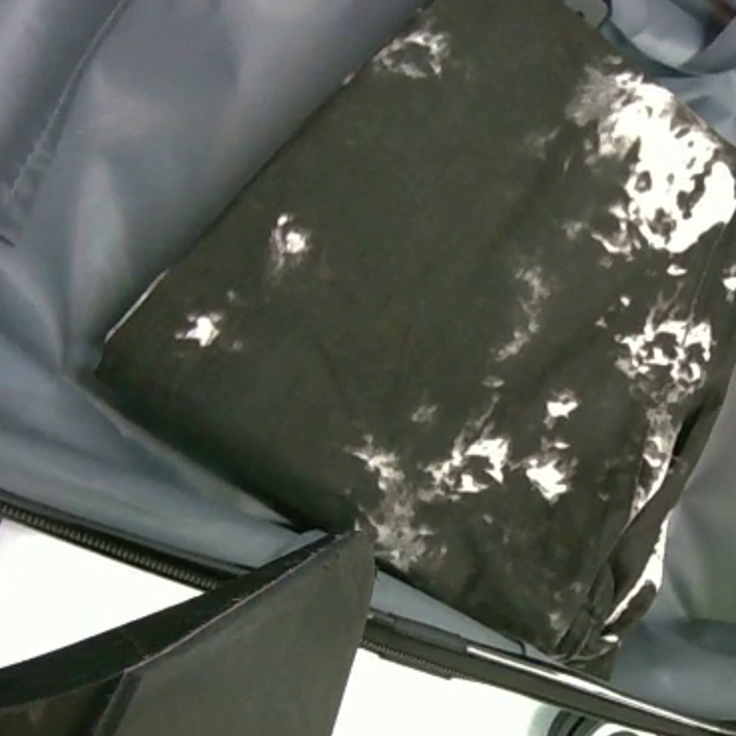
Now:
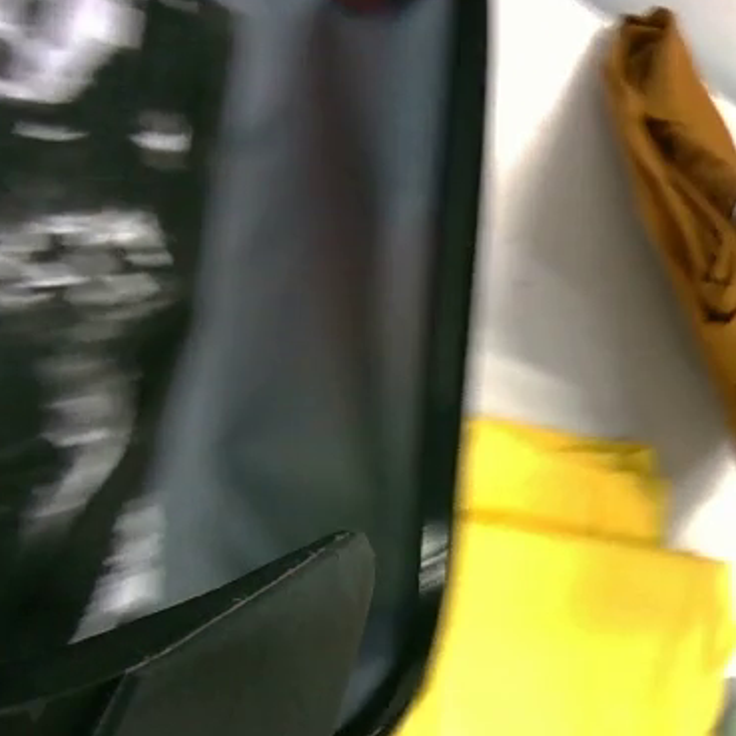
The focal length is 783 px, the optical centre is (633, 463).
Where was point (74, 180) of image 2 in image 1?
[685, 302]
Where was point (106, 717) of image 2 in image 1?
on the gripper
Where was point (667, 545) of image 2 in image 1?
out of view
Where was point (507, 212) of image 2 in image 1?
out of view
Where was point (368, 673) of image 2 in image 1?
out of view
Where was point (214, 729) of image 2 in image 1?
on the gripper
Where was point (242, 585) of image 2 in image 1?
on the gripper
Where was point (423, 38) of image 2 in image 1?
out of view
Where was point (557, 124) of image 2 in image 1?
out of view
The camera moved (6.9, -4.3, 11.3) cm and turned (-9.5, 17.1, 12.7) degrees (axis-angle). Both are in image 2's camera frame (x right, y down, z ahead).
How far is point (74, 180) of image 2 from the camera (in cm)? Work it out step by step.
Same point in image 1: (685, 302)
Lens distortion: too large to triangulate
Depth by eye ≈ 24.9 cm
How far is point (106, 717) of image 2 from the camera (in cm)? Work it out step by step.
Same point in image 1: it moves with the camera, so can't triangulate
Depth by eye ≈ 7.7 cm
